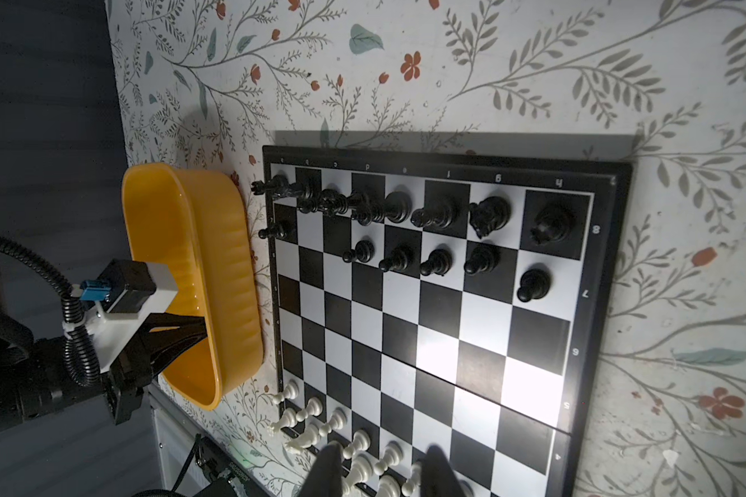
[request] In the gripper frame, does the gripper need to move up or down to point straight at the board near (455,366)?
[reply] Down
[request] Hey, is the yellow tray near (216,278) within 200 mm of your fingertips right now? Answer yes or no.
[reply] No
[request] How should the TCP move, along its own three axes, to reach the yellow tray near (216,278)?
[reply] Left: 157 mm, then down: 98 mm, then forward: 256 mm
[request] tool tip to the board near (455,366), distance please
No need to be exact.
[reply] 169 mm
